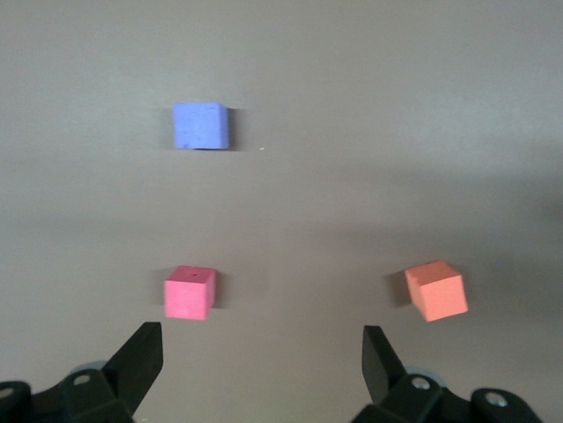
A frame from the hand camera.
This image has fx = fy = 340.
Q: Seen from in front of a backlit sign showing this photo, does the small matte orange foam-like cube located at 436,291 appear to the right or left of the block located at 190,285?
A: right
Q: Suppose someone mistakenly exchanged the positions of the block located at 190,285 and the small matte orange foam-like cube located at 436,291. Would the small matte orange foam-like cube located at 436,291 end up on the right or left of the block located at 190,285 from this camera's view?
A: left
